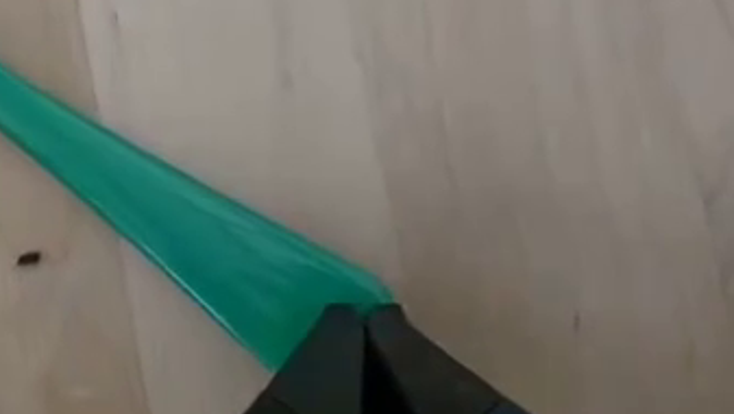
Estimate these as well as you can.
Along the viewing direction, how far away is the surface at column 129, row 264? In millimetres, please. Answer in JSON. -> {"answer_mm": 115}
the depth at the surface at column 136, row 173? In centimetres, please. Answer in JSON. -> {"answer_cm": 11.4}
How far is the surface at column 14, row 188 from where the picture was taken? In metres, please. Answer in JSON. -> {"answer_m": 0.116}
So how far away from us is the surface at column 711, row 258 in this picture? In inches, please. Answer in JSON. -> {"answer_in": 4.3}
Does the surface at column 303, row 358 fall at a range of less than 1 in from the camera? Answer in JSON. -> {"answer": false}
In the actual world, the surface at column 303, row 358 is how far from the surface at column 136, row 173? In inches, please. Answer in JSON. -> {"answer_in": 2.0}
